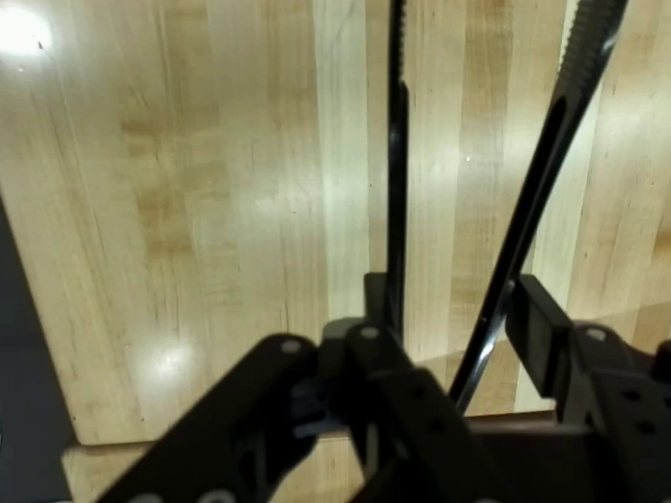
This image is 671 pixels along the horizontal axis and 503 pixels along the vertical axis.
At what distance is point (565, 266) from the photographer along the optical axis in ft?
1.043

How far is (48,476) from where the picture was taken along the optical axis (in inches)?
63.22

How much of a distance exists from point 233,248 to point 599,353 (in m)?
0.229

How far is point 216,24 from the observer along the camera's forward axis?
258 mm

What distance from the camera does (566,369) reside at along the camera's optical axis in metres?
0.124

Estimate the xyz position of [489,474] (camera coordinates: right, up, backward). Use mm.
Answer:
(22, -32, -72)

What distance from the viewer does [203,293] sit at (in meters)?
0.318

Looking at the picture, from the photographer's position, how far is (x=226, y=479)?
0.082 meters

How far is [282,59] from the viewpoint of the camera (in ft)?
0.870

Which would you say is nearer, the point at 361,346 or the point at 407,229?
the point at 361,346

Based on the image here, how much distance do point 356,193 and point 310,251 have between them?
0.148ft

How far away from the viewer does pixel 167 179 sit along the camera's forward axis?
289 mm

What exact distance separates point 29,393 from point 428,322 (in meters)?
1.514

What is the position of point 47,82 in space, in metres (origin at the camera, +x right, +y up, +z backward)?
(-0.145, 0.085, -0.266)

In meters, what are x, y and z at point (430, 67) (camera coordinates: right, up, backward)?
(0.050, 0.097, -0.268)

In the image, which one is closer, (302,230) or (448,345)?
(302,230)

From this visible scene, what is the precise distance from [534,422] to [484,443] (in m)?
0.313

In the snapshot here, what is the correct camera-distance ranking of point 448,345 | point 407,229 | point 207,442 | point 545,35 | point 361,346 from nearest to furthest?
point 207,442
point 361,346
point 545,35
point 407,229
point 448,345

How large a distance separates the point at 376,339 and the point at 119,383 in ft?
0.905

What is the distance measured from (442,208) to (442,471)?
0.240 m

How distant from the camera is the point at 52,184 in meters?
0.287

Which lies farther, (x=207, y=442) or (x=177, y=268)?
(x=177, y=268)

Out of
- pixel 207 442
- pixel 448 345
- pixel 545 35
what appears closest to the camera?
pixel 207 442
